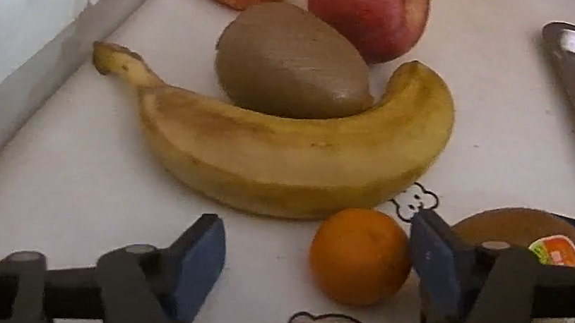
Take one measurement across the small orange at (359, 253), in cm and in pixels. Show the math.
Physical span ≈ 3.3 cm
Edge pixels: (359, 208), (359, 307)
Span in the image = 307 - 208 = 99 px
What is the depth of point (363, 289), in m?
0.159
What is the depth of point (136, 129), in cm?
20.1
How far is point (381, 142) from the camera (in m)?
0.195
